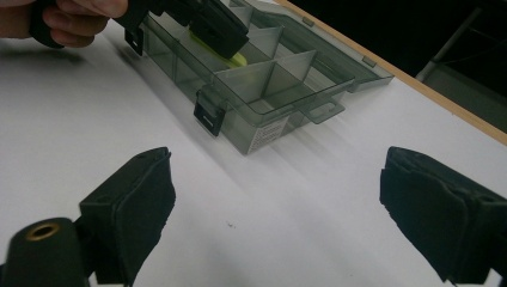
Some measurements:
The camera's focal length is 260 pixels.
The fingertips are 62 mm off the work surface.
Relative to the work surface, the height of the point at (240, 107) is 38 mm.
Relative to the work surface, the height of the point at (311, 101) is 37 mm.
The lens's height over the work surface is 143 mm.
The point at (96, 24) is 36 mm above the work surface.
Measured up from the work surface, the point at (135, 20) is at 51 mm.
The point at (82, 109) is 0 mm above the work surface.
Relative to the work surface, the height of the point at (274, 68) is 36 mm.
